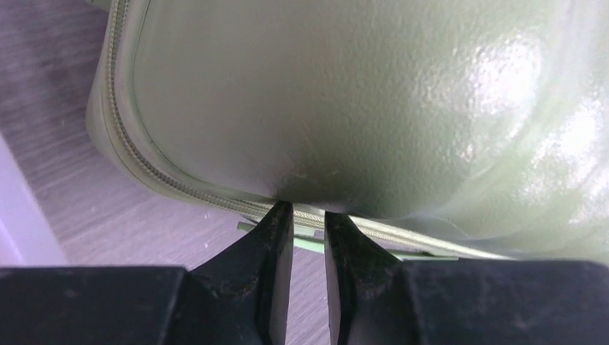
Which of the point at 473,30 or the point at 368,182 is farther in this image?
the point at 368,182

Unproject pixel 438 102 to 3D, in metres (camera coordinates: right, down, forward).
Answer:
(0.038, -0.020, 0.104)

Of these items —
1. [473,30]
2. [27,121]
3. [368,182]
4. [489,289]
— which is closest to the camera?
[489,289]

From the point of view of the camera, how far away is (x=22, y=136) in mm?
211

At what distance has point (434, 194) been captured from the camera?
116 mm

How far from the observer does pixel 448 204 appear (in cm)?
11.8

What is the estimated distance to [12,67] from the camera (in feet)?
0.671

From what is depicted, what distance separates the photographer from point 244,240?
0.329 ft

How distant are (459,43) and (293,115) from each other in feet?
0.177

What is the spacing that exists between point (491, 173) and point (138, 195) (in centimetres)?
22.1

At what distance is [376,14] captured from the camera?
4.06 inches

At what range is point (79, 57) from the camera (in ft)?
0.730

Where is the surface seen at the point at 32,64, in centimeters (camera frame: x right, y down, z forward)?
(-15.4, -6.1, 21.0)

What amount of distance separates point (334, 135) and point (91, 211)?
190 mm

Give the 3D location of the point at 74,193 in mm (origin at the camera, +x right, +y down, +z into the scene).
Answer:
(-141, 13, 230)

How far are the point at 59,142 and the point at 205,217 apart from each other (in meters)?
0.107

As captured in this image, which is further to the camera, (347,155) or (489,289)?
(347,155)

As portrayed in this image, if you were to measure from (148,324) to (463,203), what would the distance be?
108mm

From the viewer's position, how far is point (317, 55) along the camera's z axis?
112 millimetres

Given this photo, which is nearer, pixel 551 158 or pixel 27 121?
pixel 551 158

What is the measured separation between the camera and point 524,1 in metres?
0.099

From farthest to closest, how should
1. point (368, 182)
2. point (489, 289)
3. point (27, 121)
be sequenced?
point (27, 121), point (368, 182), point (489, 289)

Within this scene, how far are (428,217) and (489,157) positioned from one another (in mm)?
29
